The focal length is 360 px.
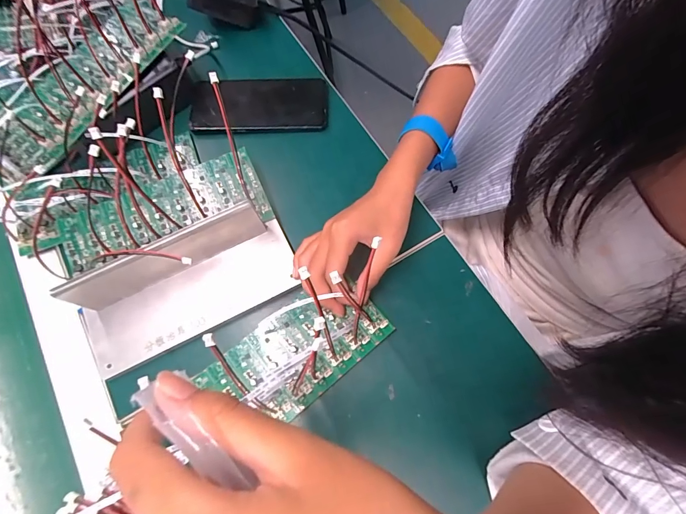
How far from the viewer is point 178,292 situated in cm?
34.6

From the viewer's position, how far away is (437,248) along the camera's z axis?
358 millimetres

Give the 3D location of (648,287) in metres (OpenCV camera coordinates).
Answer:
(0.202, 0.020, 0.231)

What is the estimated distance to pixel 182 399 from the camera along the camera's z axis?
0.122m

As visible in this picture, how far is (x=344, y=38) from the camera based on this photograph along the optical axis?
1.479 metres

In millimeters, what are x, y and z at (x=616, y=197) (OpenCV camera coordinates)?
(172, -37, 221)

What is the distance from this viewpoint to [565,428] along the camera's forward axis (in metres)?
0.223

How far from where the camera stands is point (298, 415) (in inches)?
11.85

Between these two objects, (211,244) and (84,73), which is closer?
(211,244)

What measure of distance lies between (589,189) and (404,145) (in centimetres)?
16.8

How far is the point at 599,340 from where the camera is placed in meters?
0.282

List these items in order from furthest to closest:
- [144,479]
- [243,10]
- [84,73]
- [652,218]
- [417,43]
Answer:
[417,43]
[243,10]
[84,73]
[652,218]
[144,479]

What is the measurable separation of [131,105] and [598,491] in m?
0.506

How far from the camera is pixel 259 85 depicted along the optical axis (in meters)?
0.426

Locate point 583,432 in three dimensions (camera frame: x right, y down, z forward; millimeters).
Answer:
(152, 111, 220)

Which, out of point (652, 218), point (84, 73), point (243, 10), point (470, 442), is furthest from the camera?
point (243, 10)

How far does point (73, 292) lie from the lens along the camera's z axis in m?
0.301

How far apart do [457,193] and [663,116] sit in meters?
0.276

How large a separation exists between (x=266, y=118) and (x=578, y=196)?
0.322 meters

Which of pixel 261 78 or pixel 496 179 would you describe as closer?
pixel 496 179

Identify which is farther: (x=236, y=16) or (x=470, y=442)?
(x=236, y=16)

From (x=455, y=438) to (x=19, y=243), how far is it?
1.500 feet

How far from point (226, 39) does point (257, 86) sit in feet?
0.317
